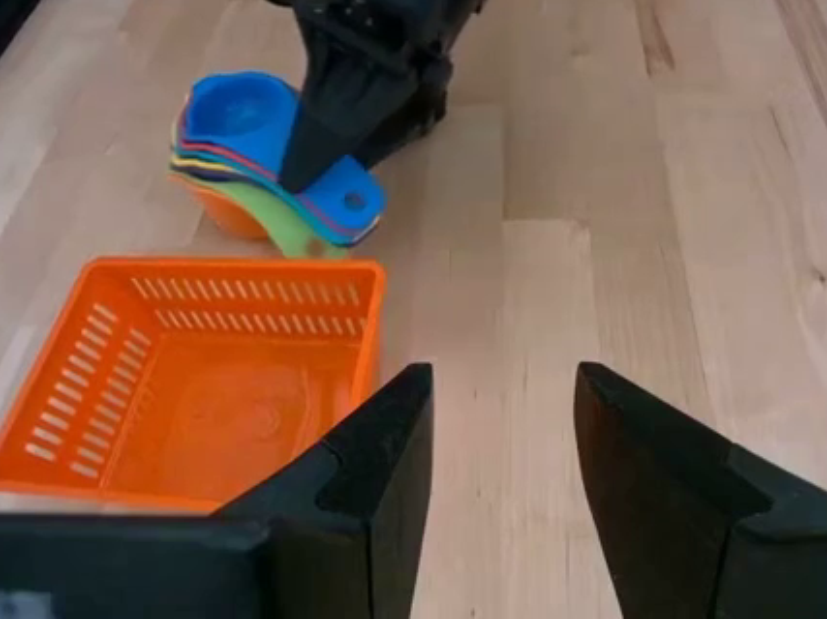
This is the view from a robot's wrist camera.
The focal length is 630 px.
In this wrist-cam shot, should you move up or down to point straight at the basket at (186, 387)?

down

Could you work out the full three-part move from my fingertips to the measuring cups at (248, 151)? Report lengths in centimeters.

left by 11 centimeters, then up by 1 centimeter, then forward by 22 centimeters

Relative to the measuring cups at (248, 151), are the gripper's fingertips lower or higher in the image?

lower

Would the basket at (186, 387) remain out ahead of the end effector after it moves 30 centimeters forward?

no

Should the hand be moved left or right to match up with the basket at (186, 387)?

left

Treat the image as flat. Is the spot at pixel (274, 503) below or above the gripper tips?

below

